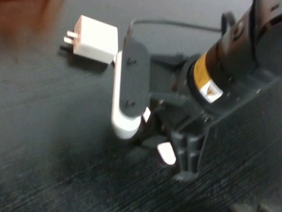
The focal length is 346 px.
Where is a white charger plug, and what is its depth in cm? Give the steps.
Pixel: (92, 38)
Edge pixels: (86, 57), (99, 20)
Size in the image = √((99 - 86)² + (57 - 20)²) = 39 px
Physical size ≈ 5.1 cm
Distance = focal length · physical size / size in the image = 346 · 5.1 / 39 = 45.2 cm
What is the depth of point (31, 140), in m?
0.381
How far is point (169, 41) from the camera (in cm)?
56.4
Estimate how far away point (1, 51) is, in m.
0.413
